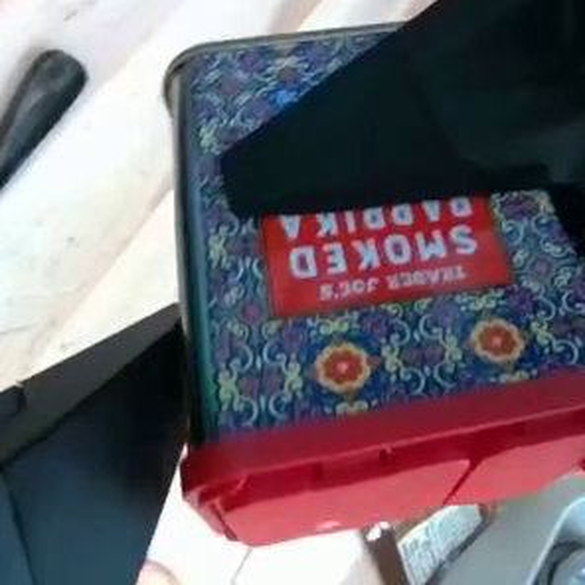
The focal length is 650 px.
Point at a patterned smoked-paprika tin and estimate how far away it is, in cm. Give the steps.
Position in the image: (412, 380)
Edges: (182, 299), (576, 260)
Apparent span = sqrt((576 - 182)^2 + (299 - 260)^2) = 396 px
True span ≈ 5.9 cm
Depth = focal length * true span / apparent span = 650 * 5.9 / 396 = 9.7 cm
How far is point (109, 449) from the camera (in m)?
0.08
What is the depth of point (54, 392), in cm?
7.3
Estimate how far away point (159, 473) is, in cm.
9.0
